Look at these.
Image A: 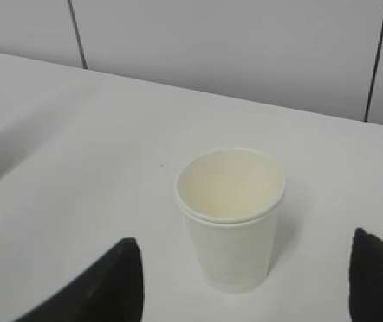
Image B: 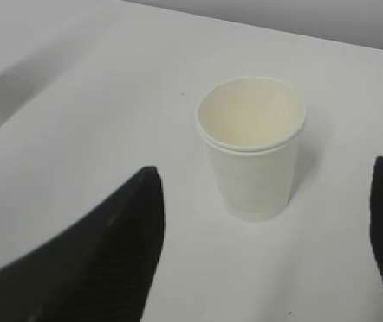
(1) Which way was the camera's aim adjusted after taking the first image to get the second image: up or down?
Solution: Down
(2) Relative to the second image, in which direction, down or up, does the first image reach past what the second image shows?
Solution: Up
